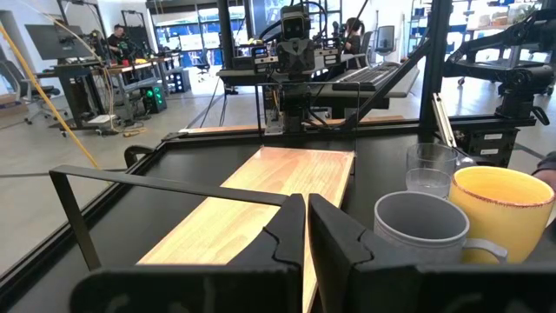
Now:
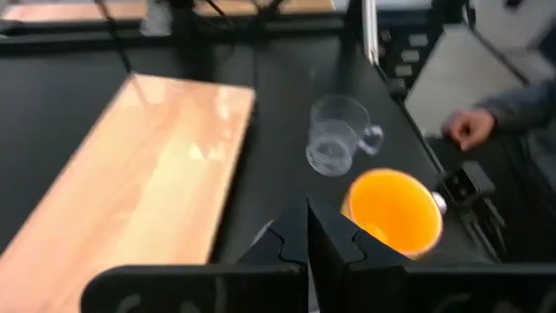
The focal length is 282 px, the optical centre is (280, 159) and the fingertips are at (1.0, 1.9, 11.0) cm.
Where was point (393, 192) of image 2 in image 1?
[493, 183]
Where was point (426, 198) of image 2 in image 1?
[538, 184]
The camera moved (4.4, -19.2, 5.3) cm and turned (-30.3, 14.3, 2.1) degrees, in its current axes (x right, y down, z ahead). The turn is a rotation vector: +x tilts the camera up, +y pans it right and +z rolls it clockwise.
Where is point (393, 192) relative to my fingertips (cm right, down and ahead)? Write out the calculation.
Match in image 1: (493, 183)
Lens distortion: small
Without the rotation = (493, 183) rotated by (30.3, -14.3, -2.1) degrees = (410, 26)
Shift in y = 26 - 192 = -166 px
Pixels from centre = 26 - 159 = -133 px
Depth = (focal length · move down - pixels from centre · move ahead) / shift = (282 · (-19.2) - (-133) · 5.3) / (-166) = (-5414.4 - (-704.9)) / (-166) = -4709.5 / (-166) = 28.4 cm
Right of the camera ≈ 11.5 cm
Down from the camera ≈ 3.4 cm
Offset = (right, down, depth) - fingertips = (11.5, 3.4, 28.4) - (1.0, 1.9, 11.0) = (10.5, 1.5, 17.4) cm
Would closing now pinch that exact spot? no
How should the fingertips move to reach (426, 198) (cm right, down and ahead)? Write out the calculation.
Match in image 1: (538, 184)
Lens distortion: small
Without the rotation = (538, 184) rotated by (30.3, -14.3, -2.1) degrees = (446, 27)
Shift in y = 27 - 198 = -171 px
Pixels from centre = 27 - 159 = -132 px
Depth = (focal length · move down - pixels from centre · move ahead) / shift = (282 · (-19.2) - (-132) · 5.3) / (-171) = (-5414.4 - (-699.6)) / (-171) = -4714.8 / (-171) = 27.6 cm
Right of the camera ≈ 14.5 cm
Down from the camera ≈ 3.9 cm
Offset = (right, down, depth) - fingertips = (14.5, 3.9, 27.6) - (1.0, 1.9, 11.0) = (13.5, 2.0, 16.6) cm
Would closing now pinch that exact spot? no
